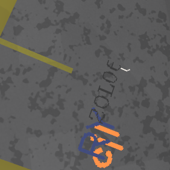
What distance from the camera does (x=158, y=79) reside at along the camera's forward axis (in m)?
0.132

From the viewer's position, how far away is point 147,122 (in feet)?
0.418

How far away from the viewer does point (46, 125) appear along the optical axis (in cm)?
11.8

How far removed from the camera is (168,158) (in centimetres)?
12.7

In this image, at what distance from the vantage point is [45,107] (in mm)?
119

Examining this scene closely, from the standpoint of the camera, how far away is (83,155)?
11.9 centimetres

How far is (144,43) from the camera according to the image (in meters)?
0.134
